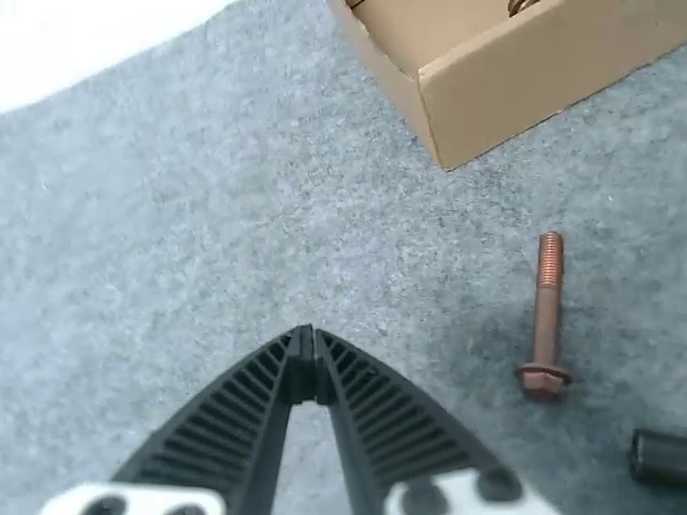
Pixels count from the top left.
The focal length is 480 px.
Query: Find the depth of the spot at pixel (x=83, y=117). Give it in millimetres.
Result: The depth is 429 mm.
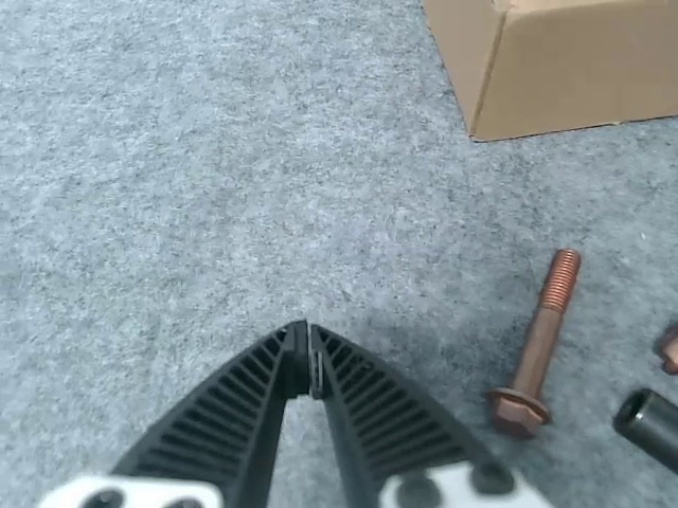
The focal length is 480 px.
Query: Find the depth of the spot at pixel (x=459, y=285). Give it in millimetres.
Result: The depth is 188 mm.
